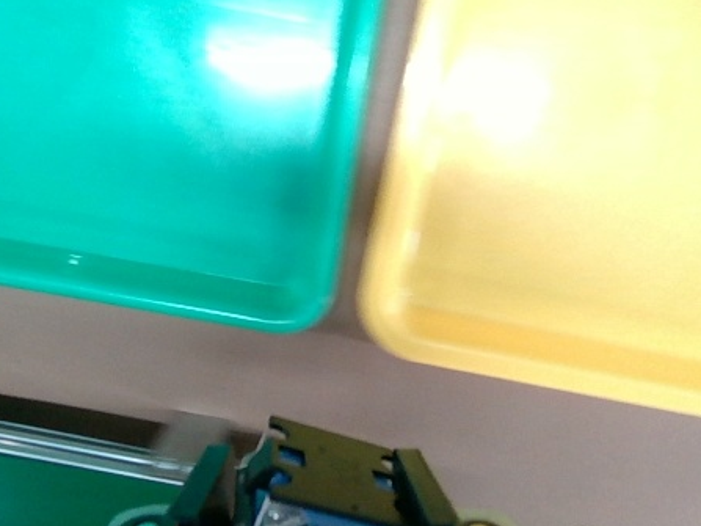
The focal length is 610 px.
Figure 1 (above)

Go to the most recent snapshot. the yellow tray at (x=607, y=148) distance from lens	34 cm
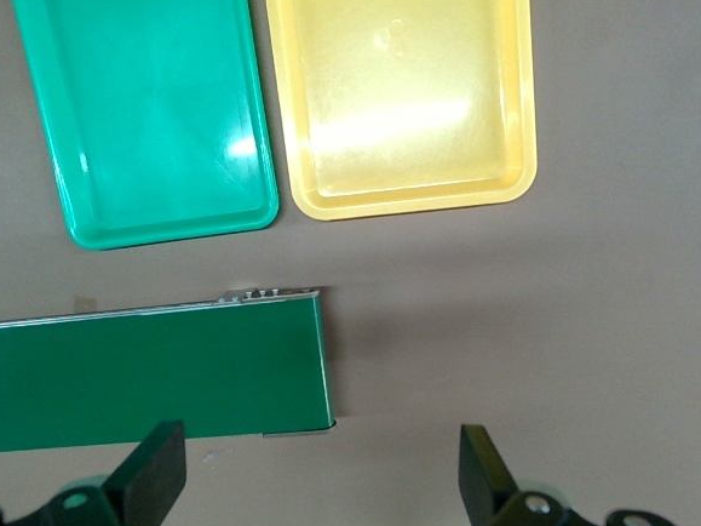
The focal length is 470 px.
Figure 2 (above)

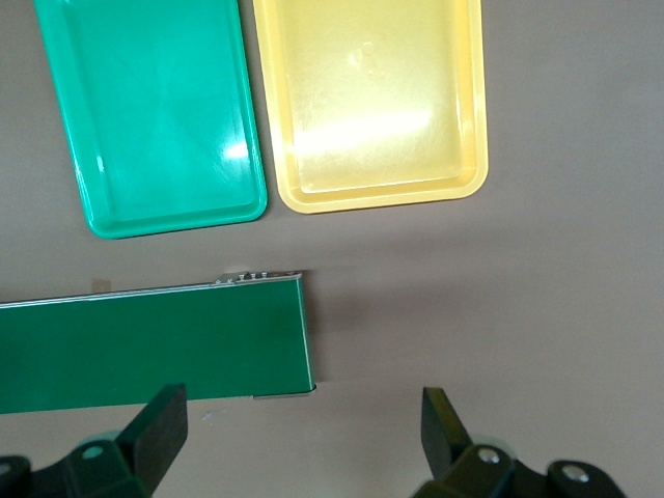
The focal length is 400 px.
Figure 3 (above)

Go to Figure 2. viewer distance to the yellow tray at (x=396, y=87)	51 cm
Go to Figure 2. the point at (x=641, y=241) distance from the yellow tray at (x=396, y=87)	33 cm
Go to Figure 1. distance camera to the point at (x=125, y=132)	34 cm
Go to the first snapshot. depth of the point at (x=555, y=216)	35 cm
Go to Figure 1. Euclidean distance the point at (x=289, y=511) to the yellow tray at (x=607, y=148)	29 cm
